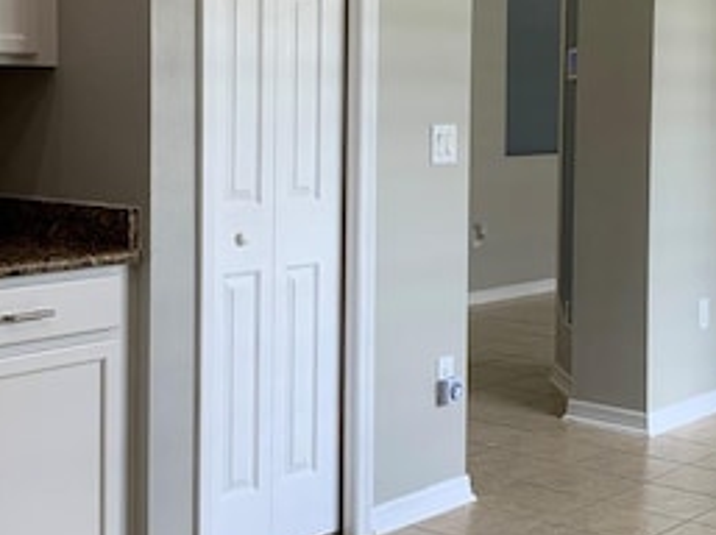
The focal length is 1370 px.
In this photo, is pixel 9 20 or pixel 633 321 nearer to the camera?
pixel 9 20

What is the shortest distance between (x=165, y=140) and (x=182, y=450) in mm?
784

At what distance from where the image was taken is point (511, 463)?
194 inches

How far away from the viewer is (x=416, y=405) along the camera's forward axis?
425cm

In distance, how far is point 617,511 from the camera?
4.41 metres

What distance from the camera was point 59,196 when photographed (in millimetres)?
3568

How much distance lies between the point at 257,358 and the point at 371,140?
0.72 m

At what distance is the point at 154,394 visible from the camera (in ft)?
11.2

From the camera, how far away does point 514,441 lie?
5244mm

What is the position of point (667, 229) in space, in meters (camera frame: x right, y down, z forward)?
(1.21, -0.15, 5.37)

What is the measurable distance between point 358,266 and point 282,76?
1.99ft

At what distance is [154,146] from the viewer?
332 cm

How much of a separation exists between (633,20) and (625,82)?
238mm

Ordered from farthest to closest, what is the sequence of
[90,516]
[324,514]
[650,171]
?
1. [650,171]
2. [324,514]
3. [90,516]

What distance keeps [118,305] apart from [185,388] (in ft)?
0.94

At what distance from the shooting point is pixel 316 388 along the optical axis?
3.92 metres

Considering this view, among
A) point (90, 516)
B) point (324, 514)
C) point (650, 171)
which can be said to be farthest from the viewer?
point (650, 171)

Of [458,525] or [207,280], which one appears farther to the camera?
[458,525]

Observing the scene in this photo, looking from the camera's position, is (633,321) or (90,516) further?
(633,321)

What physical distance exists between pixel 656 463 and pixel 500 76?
4044mm

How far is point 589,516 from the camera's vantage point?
4344 mm

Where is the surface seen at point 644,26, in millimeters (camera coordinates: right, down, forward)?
(1101, -925, 5207)

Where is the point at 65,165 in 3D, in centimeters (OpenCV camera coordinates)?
(-76, -27, 355)
